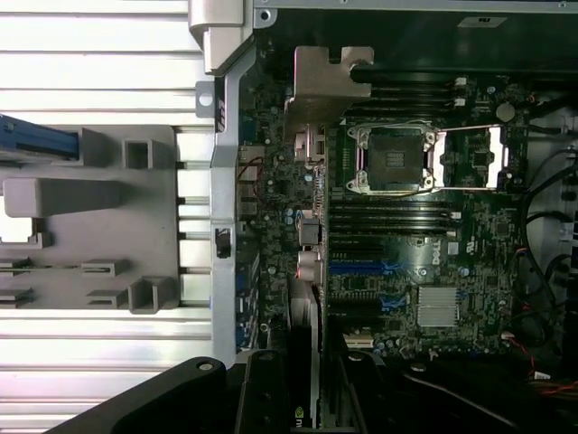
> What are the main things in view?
Motherboard, computer case, circuit card, black gripper, grey holder, cables, ridged metal surface
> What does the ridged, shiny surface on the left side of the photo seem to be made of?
Metal, probably aluminium
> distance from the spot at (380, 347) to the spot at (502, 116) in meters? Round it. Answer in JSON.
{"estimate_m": 0.28}
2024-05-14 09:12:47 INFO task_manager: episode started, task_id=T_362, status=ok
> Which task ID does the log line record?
The log line records the task ID T_362.
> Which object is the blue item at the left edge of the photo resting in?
The blue item is resting in the grey holder.
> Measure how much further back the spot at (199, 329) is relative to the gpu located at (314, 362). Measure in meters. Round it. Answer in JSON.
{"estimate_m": 0.28}
